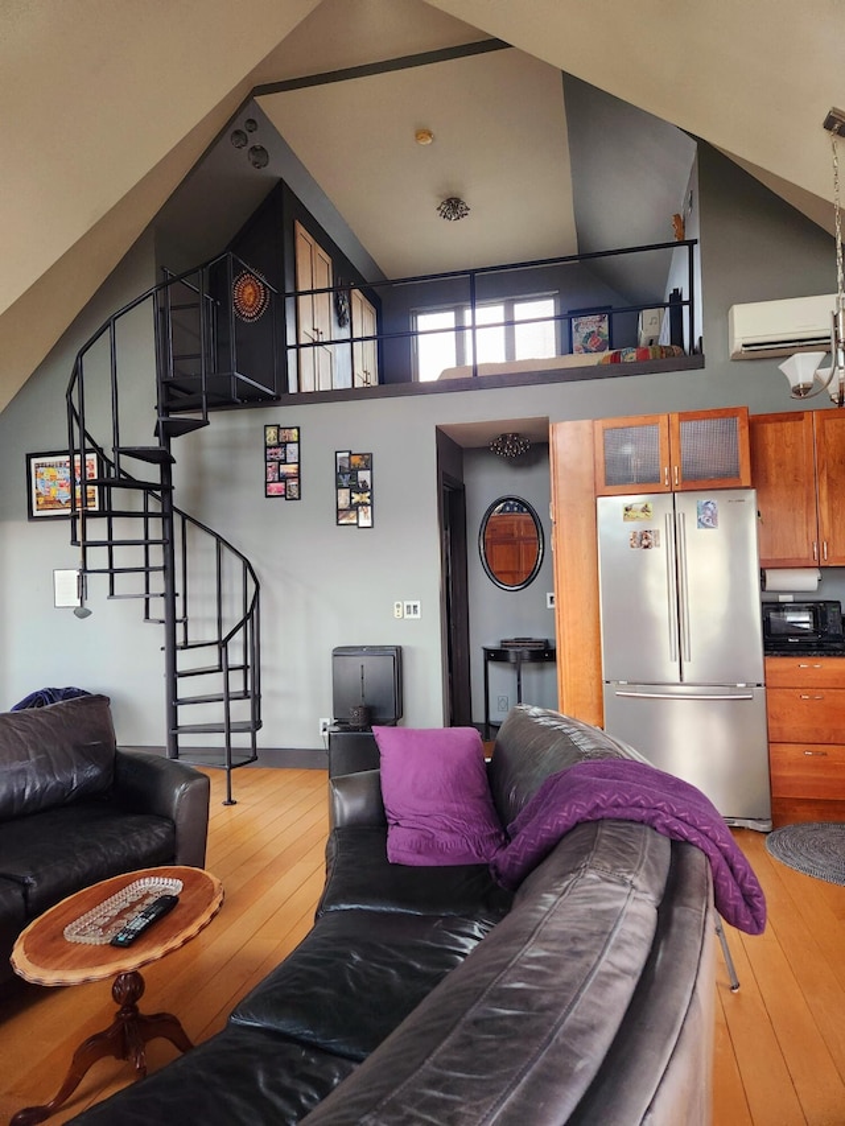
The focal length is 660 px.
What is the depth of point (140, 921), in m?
1.755
